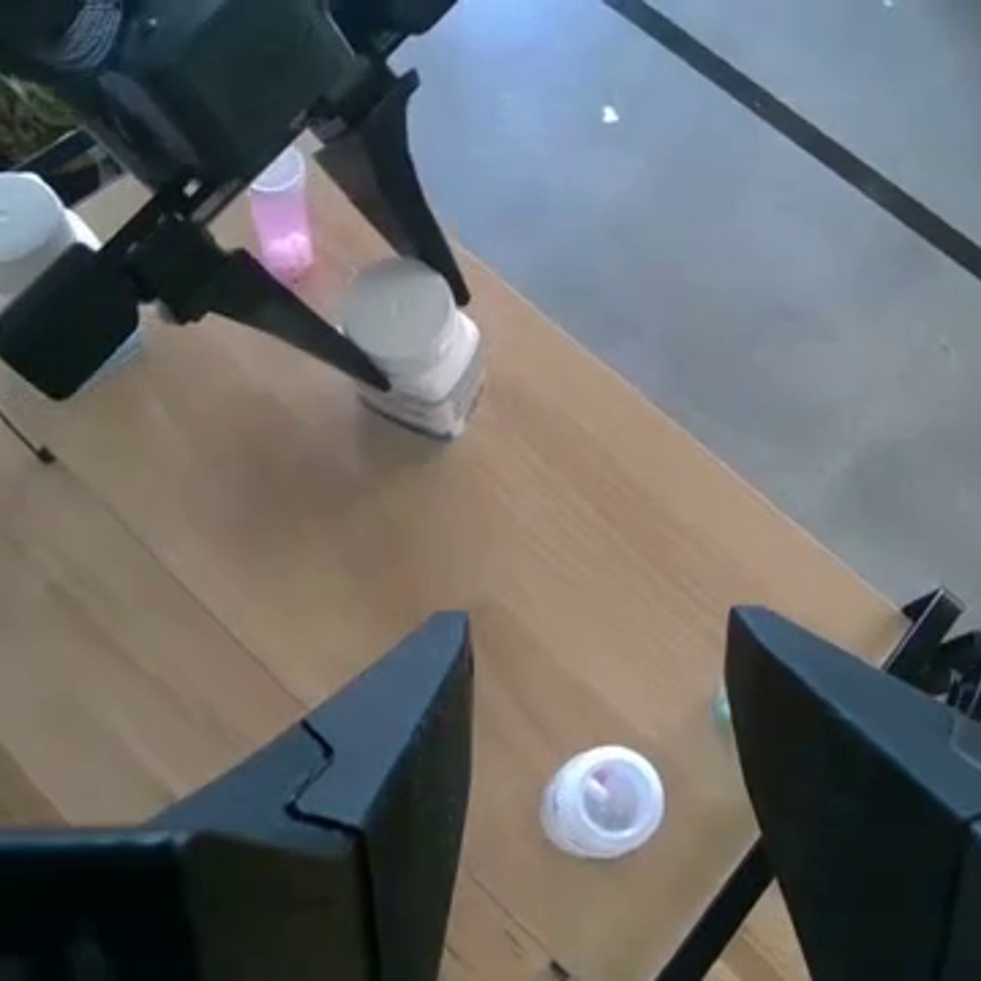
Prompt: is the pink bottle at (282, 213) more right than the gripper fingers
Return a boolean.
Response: false

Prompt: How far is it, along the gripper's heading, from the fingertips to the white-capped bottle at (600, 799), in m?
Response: 0.118 m

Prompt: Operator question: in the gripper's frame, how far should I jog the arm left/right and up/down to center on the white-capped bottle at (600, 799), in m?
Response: right by 0.011 m / down by 0.122 m

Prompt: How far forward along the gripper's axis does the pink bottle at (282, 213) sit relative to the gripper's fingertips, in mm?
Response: 286 mm

